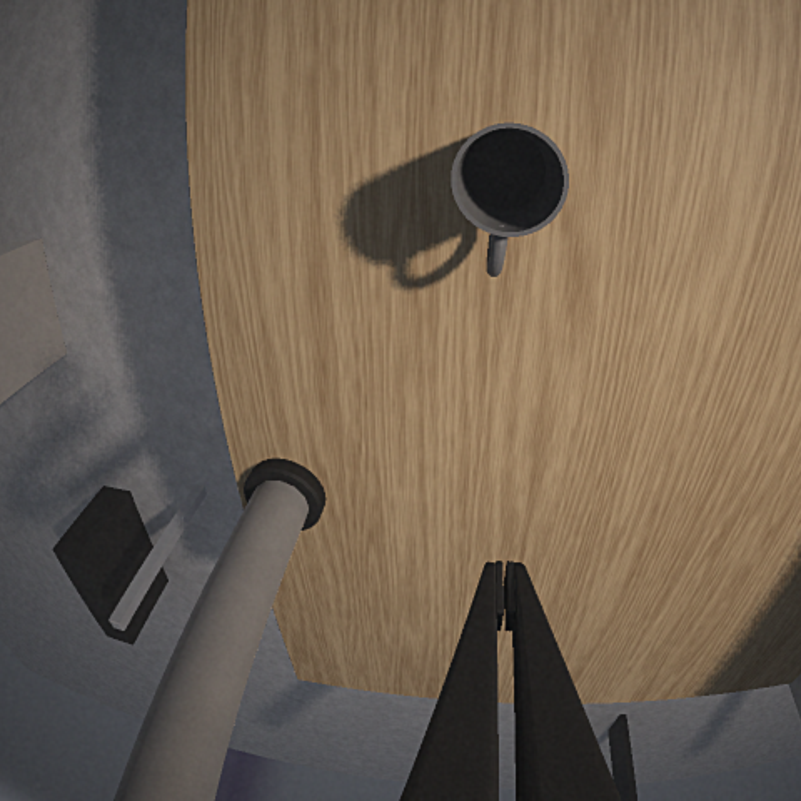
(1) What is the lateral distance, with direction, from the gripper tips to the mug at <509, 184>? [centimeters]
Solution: right: 1.9
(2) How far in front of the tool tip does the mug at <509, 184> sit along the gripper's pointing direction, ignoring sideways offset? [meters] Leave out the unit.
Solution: 0.316
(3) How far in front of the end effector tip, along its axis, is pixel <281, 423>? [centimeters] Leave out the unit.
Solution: 31.7
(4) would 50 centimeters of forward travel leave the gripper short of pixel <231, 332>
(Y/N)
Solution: N
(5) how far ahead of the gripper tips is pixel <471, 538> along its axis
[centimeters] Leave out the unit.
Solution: 30.7
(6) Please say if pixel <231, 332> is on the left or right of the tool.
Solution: left
